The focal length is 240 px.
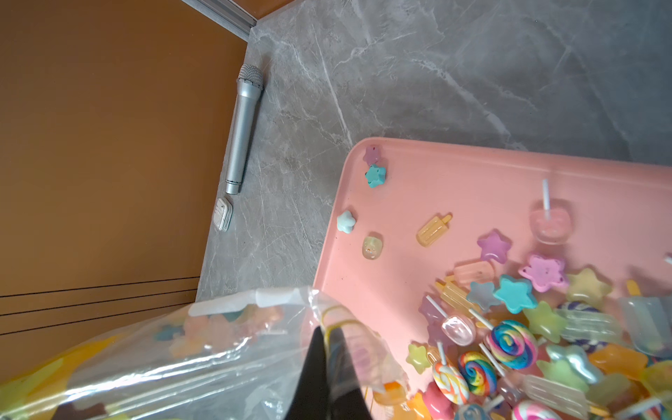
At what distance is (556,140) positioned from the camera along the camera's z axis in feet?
0.54

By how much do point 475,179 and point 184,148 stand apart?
0.58m

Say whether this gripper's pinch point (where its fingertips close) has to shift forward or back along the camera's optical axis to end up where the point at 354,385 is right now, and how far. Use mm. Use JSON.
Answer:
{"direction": "back", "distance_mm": 30}

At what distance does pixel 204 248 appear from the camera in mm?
634

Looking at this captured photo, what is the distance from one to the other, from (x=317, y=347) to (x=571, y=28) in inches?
9.96

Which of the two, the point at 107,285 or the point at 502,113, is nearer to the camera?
the point at 502,113

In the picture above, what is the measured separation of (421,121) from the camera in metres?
0.23

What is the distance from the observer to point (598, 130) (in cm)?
15.2

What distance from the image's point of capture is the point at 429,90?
233mm

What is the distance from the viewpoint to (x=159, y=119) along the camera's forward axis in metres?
0.50

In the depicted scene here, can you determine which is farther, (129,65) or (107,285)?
(107,285)

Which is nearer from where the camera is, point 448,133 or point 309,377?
point 309,377

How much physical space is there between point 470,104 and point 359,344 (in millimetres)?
210

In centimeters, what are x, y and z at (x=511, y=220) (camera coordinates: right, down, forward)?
(13.6, 1.1, 17.4)

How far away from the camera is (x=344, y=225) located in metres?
0.27

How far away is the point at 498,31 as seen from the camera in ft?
0.65

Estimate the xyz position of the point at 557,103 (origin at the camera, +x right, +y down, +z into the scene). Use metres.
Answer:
(0.162, -0.067, 0.166)

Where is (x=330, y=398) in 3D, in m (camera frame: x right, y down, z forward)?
(0.000, 0.048, 0.063)

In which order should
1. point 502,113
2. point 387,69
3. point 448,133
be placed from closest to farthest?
point 502,113 < point 448,133 < point 387,69

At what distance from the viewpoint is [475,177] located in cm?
19.3

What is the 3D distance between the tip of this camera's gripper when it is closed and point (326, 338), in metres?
0.01

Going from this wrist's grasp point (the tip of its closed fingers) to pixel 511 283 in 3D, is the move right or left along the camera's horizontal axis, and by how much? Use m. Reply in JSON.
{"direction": "right", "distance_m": 0.126}

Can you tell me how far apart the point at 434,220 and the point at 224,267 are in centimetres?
44.6

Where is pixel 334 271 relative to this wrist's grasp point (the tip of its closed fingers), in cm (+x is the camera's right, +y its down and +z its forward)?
(0.6, 2.5, 19.3)

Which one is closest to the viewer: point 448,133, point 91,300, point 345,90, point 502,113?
point 502,113

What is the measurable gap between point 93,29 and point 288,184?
1.430 feet

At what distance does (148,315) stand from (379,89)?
71.4 cm
